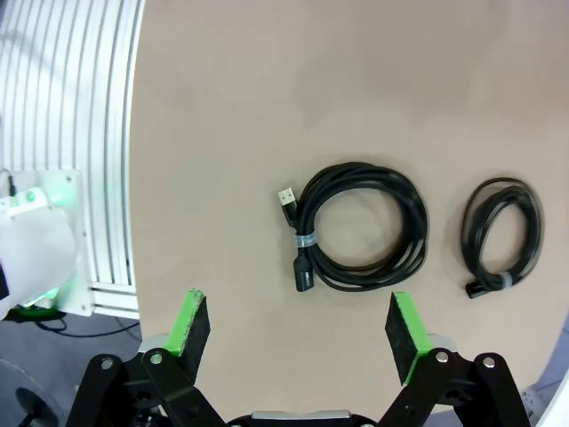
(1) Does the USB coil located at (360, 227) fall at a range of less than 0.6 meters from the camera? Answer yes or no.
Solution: Yes
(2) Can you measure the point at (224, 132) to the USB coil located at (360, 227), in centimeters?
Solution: 15.3 centimeters
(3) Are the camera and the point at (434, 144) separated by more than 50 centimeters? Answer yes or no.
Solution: No
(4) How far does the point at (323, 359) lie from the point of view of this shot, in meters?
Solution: 0.332 meters
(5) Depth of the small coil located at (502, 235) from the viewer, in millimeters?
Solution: 311 millimeters
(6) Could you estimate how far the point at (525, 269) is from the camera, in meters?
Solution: 0.309 meters
